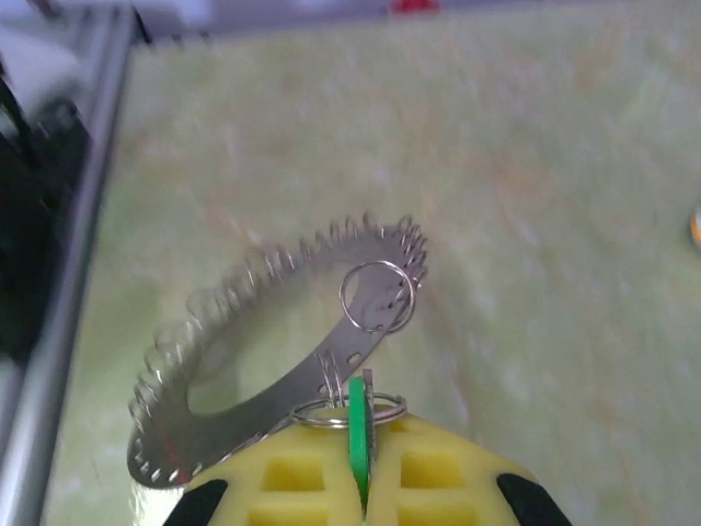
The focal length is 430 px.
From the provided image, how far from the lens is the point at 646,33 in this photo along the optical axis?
416 millimetres

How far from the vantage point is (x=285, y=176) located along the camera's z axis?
0.30 meters

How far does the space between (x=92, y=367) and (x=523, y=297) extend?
236mm

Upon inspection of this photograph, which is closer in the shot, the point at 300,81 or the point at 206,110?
the point at 206,110

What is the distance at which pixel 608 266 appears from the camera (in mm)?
253

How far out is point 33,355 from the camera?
0.23 metres

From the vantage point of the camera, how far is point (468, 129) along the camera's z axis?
0.33 m

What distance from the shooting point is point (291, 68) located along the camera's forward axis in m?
0.39

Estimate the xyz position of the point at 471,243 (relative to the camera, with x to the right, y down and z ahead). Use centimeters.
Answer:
(7.3, -1.2, 26.5)

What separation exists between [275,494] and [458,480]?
0.093 ft

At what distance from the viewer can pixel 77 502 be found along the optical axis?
0.18 meters

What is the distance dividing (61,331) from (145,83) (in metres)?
0.25

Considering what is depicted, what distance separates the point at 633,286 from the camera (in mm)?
244

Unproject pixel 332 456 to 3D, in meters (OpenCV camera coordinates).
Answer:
(-0.004, 0.032, 0.071)

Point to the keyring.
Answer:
[287, 392]

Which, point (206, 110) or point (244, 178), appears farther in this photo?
point (206, 110)

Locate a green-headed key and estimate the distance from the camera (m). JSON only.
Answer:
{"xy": [356, 400], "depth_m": 0.078}

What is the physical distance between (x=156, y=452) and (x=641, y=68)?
1.549 feet
